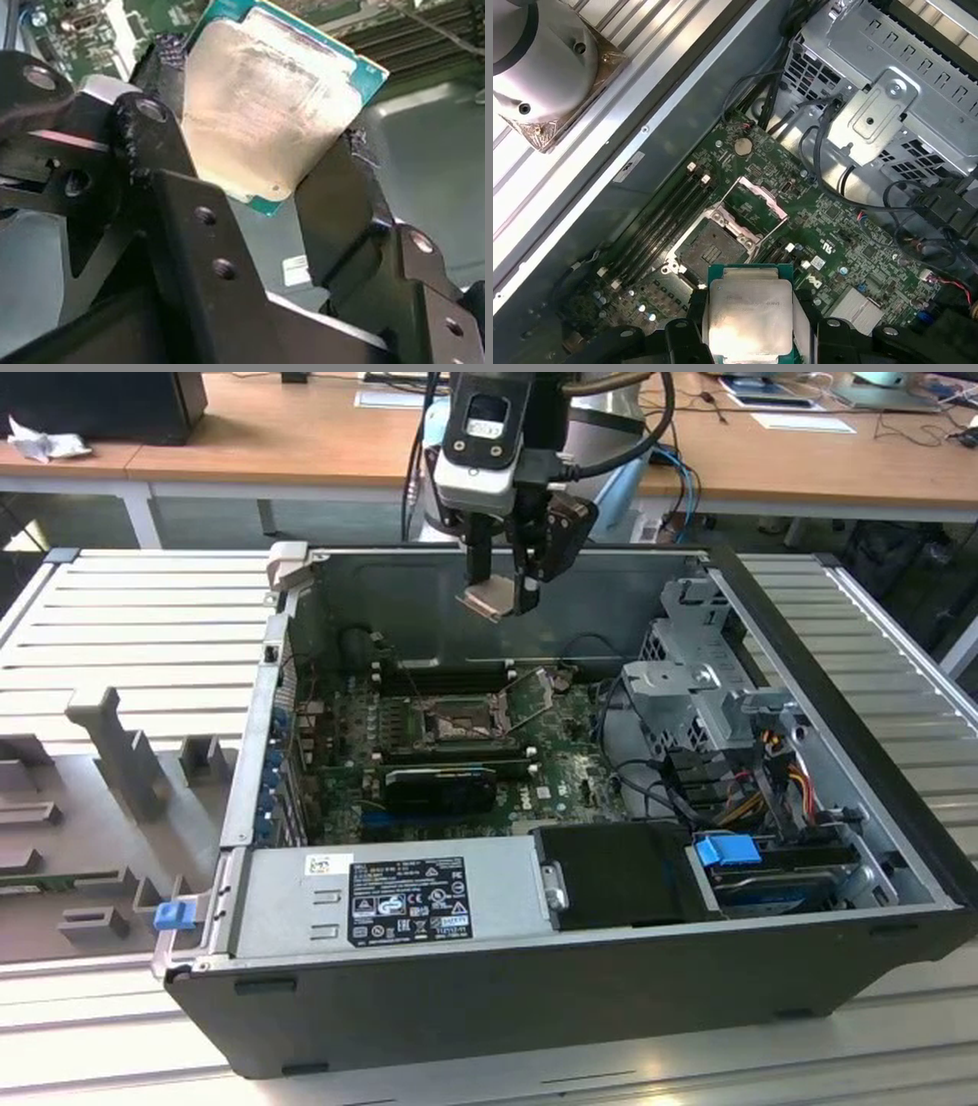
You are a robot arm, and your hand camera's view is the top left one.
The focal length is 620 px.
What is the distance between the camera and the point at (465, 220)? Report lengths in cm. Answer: I'd say 27.2 centimeters.
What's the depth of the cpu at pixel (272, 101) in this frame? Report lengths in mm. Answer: 143 millimeters.
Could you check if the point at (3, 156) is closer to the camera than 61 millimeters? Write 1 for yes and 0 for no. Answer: 0
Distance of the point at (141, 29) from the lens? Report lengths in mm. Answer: It's roughly 323 millimeters from the lens.
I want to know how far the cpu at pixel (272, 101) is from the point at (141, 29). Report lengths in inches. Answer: Estimated: 7.8 inches.
